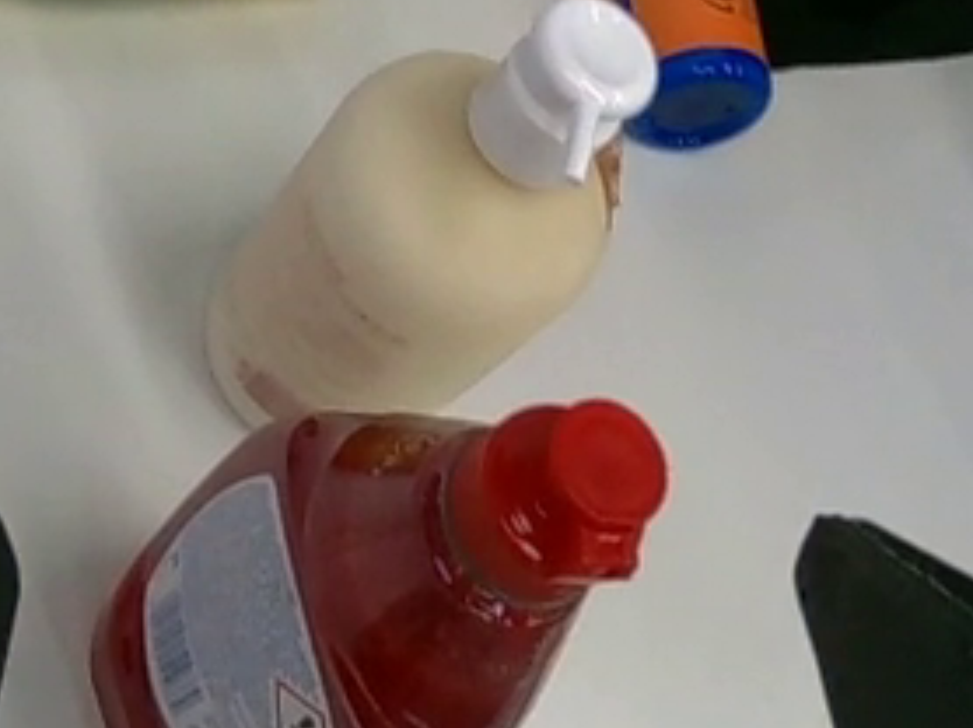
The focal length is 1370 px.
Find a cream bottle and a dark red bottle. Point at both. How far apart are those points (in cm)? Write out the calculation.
Cream bottle: at (439, 225), depth ≈ 31.8 cm
Dark red bottle: at (323, 652), depth ≈ 25.1 cm
Gap across the image ≈ 8.8 cm
Depth gap = 31.8 - 25.1 = 6.7 cm
Straight-line distance = √(gap across the image² + depth gap²) = √(8.8² + 6.7²) = 11.1 cm
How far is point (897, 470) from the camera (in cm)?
52.5
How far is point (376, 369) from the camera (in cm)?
35.4
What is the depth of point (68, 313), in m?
0.40
